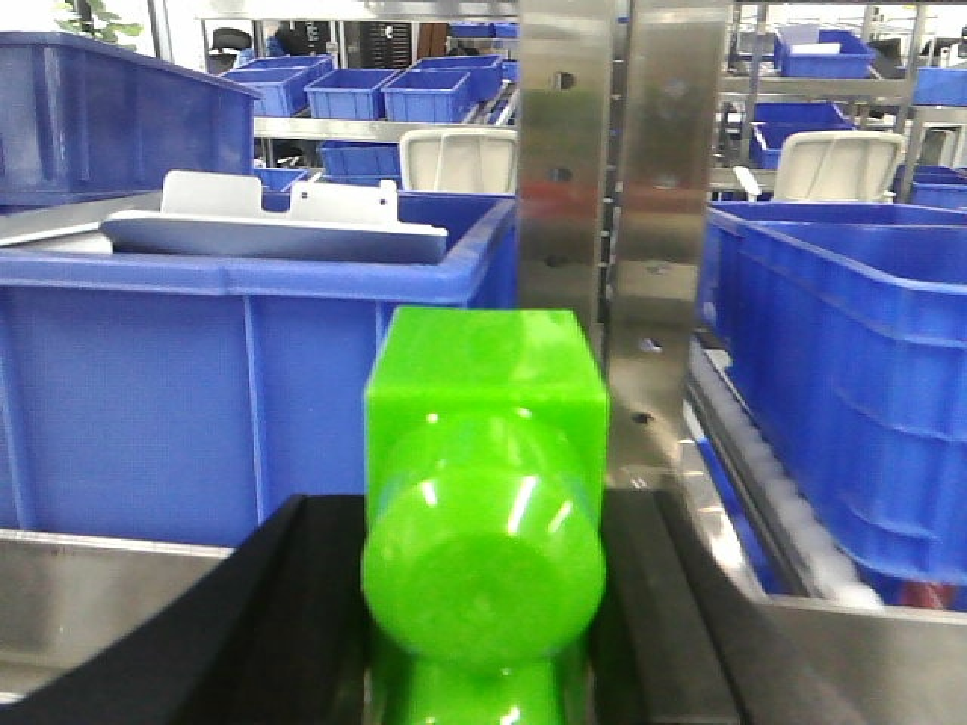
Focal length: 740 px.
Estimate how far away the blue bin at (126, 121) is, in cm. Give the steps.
True size: about 15.3 cm
Edge pixels: (126, 50), (126, 194)
Size in pixels = 194 - 50 = 144 px
Depth = focal length * true size / size in pixels = 740 * 15.3 / 144 = 78.6 cm
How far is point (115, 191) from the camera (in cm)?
80.9
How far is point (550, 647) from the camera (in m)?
0.083
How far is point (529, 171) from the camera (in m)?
0.407
